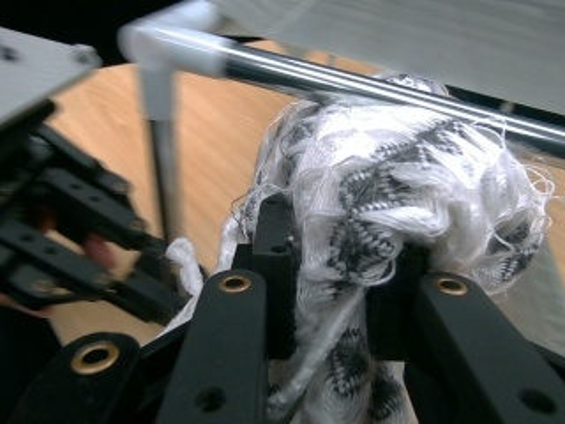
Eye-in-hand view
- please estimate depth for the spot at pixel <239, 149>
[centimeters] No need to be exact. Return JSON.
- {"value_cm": 40}
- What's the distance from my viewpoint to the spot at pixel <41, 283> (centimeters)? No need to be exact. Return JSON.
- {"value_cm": 16}
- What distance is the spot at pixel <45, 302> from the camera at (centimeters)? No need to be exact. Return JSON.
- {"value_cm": 16}
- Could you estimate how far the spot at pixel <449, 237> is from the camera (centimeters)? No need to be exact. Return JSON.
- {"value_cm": 8}
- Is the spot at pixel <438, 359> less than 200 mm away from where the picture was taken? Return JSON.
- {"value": true}
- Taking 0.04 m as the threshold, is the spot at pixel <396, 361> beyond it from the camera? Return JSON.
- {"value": true}
